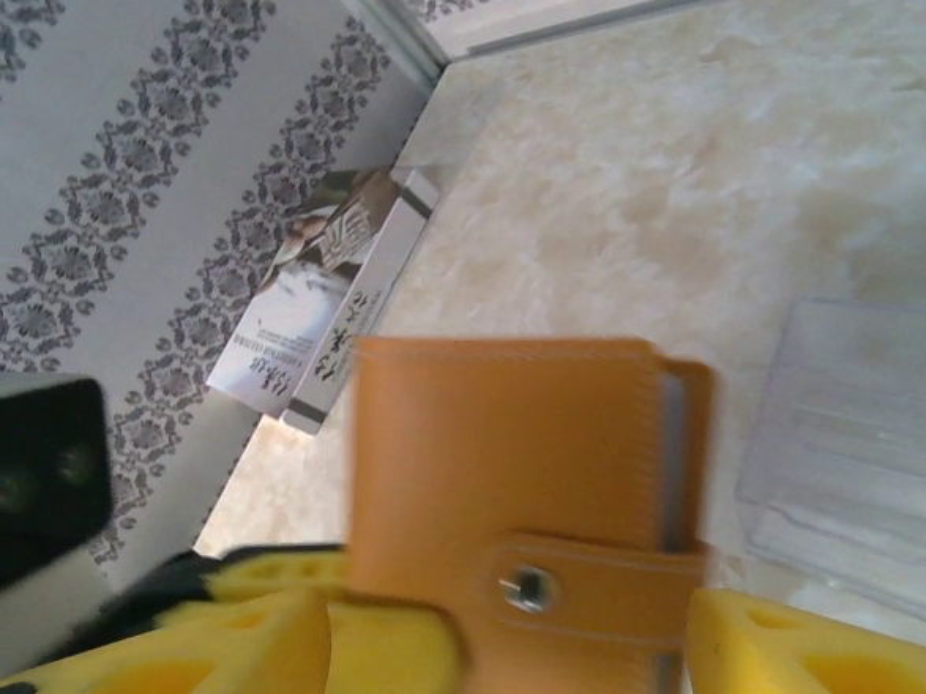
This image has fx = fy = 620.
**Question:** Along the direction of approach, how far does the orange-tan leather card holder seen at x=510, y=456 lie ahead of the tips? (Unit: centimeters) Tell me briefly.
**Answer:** Something like 4.0 cm.

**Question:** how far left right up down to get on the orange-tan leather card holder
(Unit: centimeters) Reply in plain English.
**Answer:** 0.1 cm to the right and 0.3 cm up, then it's aligned.

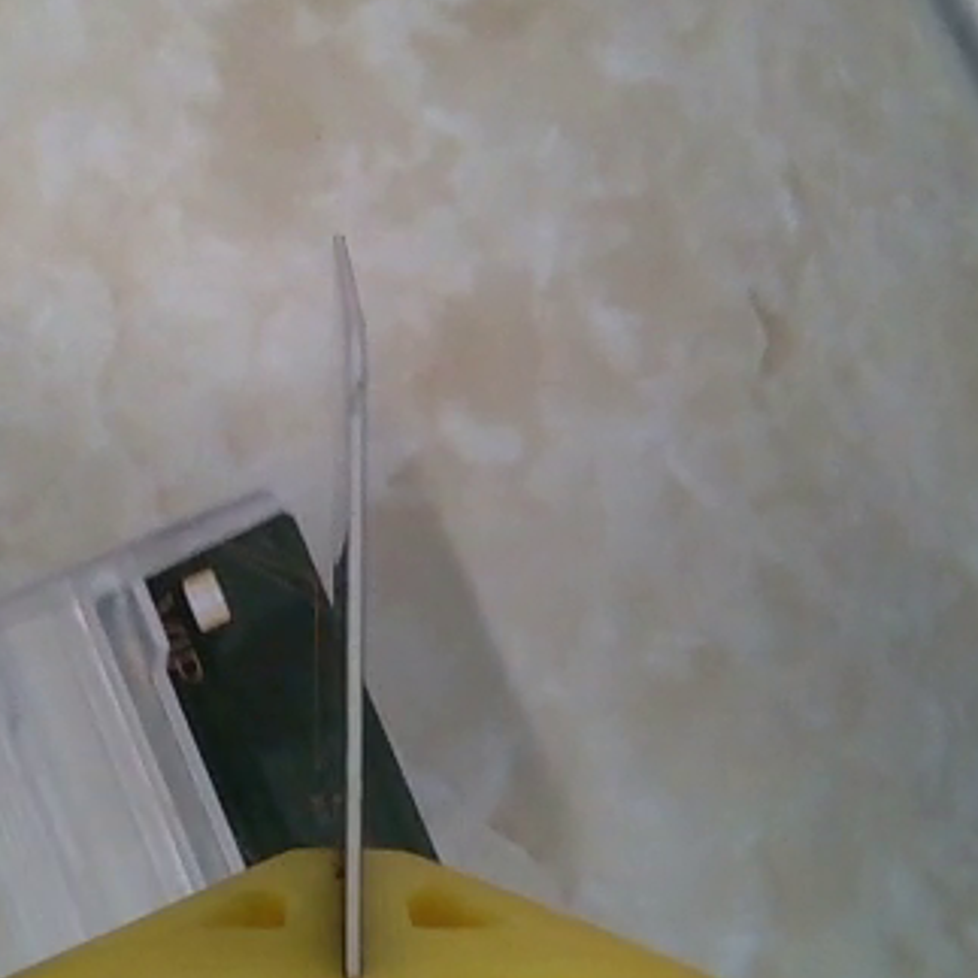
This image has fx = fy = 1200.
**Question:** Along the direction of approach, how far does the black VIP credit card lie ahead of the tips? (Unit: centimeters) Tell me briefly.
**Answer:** Something like 15.0 cm.

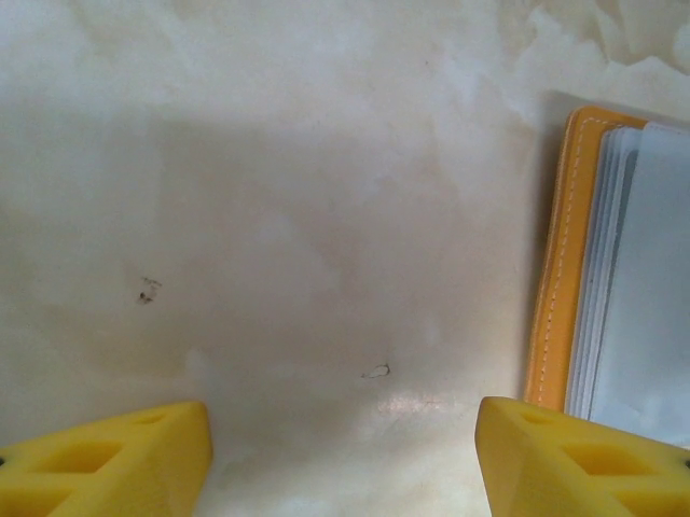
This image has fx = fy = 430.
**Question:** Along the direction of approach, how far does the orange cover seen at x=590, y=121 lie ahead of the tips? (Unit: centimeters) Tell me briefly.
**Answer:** Something like 4.6 cm.

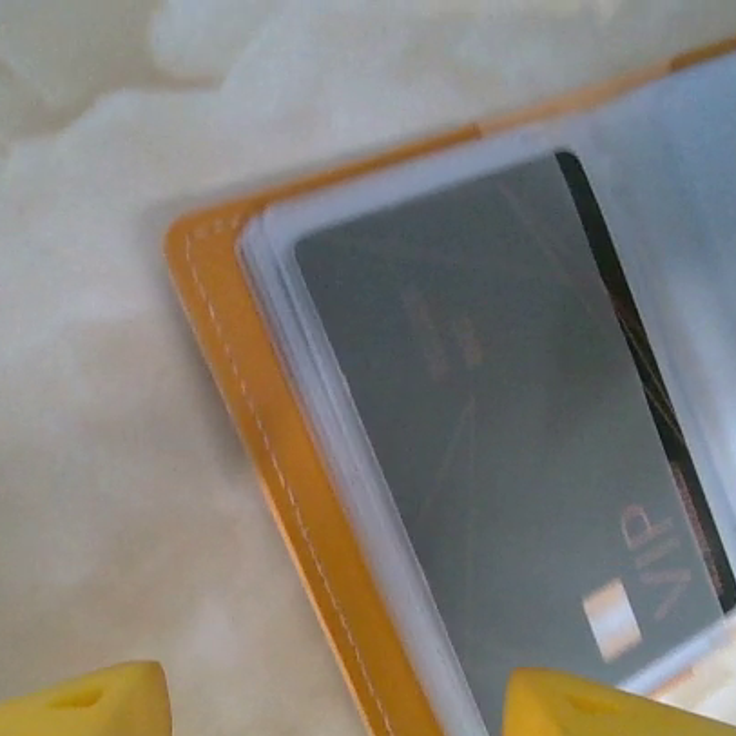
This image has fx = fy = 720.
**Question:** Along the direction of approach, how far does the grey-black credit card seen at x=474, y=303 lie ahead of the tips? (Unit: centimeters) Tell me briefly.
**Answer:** Something like 4.0 cm.

